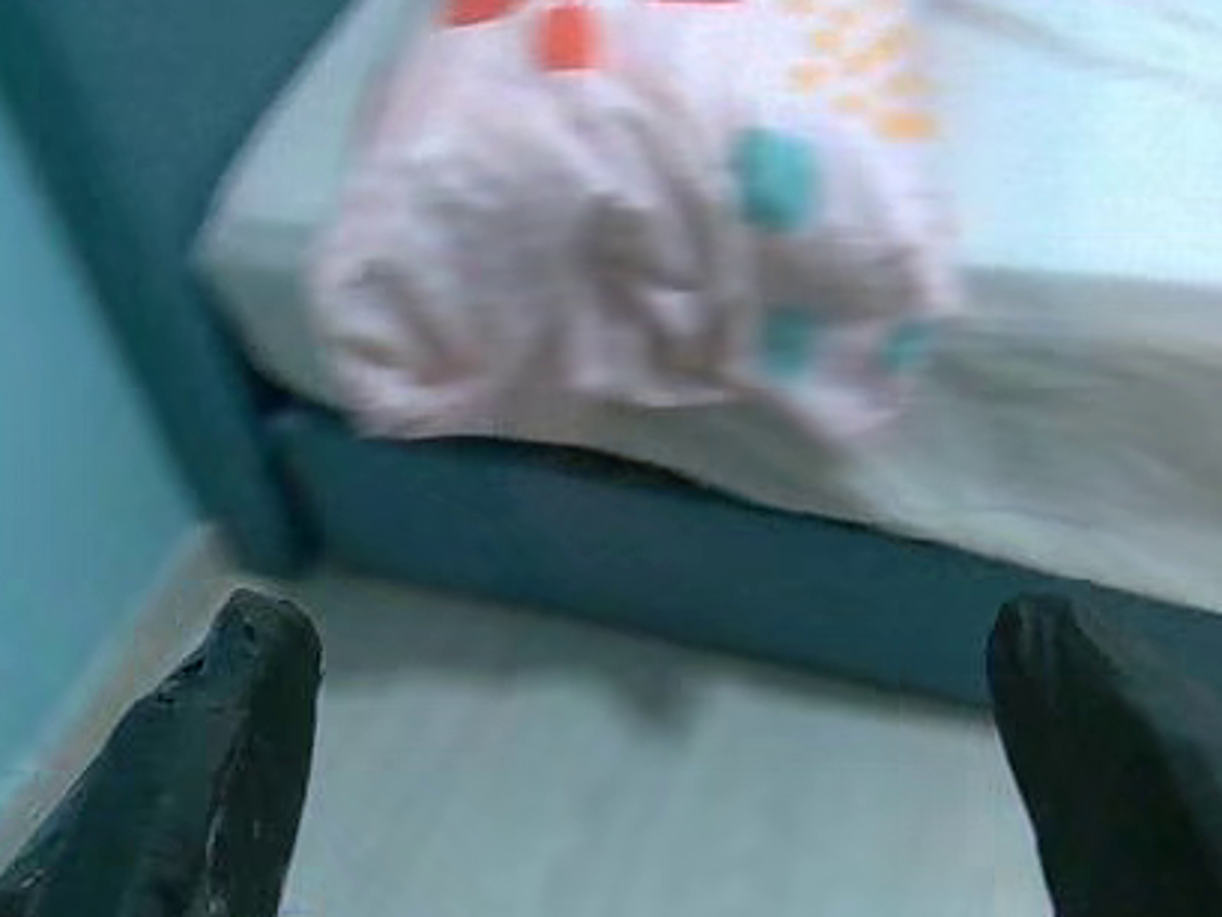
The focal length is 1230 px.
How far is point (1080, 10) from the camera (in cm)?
84.0
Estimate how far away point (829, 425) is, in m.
0.665
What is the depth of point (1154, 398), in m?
0.680
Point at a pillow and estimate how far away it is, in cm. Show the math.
Location: (640, 186)
Edge pixels: (368, 131), (936, 131)
Span in the image = 936 - 368 = 568 px
Physical span ≈ 30.6 cm
Depth = focal length · physical span / span in the image = 1230 · 30.6 / 568 = 66.3 cm
